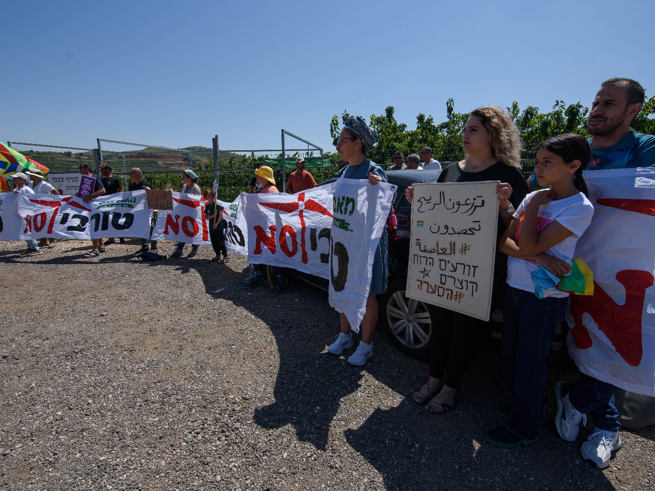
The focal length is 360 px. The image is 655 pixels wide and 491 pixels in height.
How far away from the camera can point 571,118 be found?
14.2 metres

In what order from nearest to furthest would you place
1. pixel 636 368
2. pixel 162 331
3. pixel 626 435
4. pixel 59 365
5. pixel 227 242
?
pixel 636 368, pixel 626 435, pixel 59 365, pixel 162 331, pixel 227 242

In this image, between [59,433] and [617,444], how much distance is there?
3.57m

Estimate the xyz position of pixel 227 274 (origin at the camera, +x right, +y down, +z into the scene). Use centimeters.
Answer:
(-167, 49, 594)

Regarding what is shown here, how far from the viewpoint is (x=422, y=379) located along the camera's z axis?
9.84ft

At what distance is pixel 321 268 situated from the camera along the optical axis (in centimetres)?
418

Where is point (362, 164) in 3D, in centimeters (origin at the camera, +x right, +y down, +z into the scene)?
(30, -69, 310)

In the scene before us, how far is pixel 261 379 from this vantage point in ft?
9.77

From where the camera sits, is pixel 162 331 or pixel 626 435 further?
pixel 162 331

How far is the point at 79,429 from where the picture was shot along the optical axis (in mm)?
2380

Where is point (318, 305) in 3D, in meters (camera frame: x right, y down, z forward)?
(-0.12, 0.76, 4.56)

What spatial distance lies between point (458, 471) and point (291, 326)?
7.32 ft

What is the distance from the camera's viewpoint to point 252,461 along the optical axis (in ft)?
7.00

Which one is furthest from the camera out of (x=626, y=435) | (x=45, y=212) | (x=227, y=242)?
(x=45, y=212)

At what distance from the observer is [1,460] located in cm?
212

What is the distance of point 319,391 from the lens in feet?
9.26

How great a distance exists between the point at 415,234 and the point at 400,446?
4.66ft

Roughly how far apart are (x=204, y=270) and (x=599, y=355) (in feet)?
18.1

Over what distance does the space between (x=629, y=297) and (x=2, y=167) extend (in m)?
15.2

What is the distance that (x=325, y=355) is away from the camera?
11.0 ft

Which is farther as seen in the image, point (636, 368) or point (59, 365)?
point (59, 365)

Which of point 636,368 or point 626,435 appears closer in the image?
point 636,368

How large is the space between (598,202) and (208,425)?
2.81m
